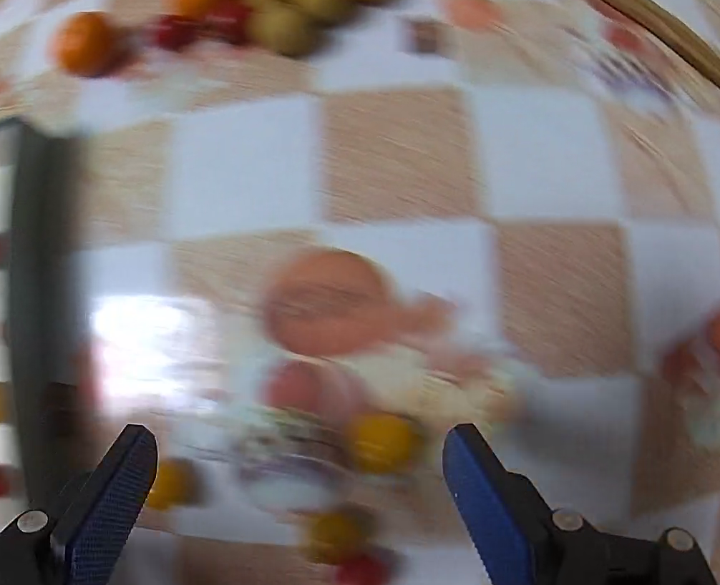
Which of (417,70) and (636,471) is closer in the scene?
(636,471)

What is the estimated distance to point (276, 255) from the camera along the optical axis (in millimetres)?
169

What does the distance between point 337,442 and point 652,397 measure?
13.5cm

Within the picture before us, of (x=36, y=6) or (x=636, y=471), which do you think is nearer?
(x=636, y=471)

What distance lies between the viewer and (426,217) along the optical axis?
0.17 m

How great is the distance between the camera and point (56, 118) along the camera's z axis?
0.614 ft

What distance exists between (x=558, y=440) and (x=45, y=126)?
295 millimetres

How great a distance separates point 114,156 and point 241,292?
0.10 meters

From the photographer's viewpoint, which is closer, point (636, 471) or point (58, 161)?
point (636, 471)

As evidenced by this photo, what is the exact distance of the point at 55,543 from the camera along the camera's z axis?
0.06 m

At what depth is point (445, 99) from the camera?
17.6 cm

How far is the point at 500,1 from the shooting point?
0.18 meters

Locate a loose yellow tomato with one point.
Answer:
(381, 443)

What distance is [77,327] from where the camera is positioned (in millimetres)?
169

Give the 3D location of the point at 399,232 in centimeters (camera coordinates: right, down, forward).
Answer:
(1.6, -2.3, 16.9)

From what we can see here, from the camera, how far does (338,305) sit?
0.542 feet

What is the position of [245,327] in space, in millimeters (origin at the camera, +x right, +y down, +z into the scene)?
(-44, 13, 166)

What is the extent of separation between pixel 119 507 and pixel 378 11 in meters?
0.22
